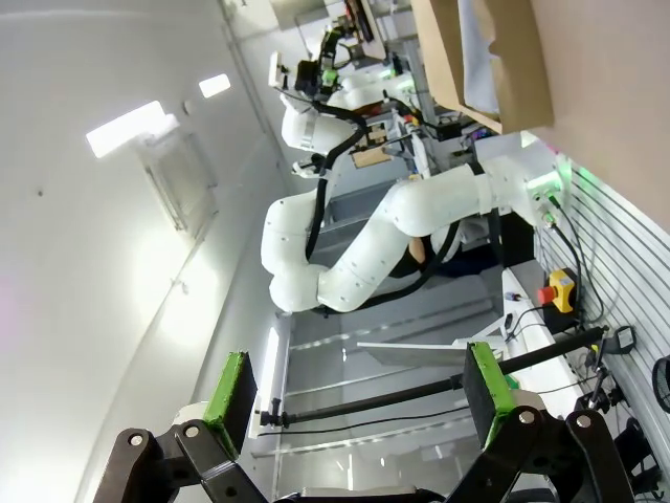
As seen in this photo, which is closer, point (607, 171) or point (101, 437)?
point (607, 171)

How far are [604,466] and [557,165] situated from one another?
785 mm

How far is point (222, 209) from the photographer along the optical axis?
136.61 inches

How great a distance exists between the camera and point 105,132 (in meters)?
2.062

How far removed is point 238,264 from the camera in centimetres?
348.0

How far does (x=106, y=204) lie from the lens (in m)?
1.977

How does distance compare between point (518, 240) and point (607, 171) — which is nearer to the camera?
point (607, 171)

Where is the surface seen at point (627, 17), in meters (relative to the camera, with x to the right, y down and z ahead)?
(0.253, -0.211, 0.215)

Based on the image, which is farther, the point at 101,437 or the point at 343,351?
the point at 343,351

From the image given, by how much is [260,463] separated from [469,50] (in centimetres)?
301.3

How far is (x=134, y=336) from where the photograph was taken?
6.427 feet

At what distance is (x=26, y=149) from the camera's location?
4.615 ft

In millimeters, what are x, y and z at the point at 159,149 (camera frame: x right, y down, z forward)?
(-1409, -843, 2662)

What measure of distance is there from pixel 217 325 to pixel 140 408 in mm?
1094

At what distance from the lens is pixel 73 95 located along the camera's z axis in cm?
179.0

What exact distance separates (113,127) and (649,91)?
2.727 metres

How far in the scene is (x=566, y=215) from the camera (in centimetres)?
72.5

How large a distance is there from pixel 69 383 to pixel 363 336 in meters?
2.758

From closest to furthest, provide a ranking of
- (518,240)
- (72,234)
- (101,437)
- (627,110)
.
(627,110)
(101,437)
(72,234)
(518,240)

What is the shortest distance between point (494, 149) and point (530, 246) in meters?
0.671

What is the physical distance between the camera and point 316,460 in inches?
103.29

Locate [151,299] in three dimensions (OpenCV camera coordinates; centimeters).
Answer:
(-119.8, 26.4, 220.4)

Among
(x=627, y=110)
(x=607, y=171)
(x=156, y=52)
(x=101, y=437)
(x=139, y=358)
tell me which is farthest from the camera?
(x=156, y=52)
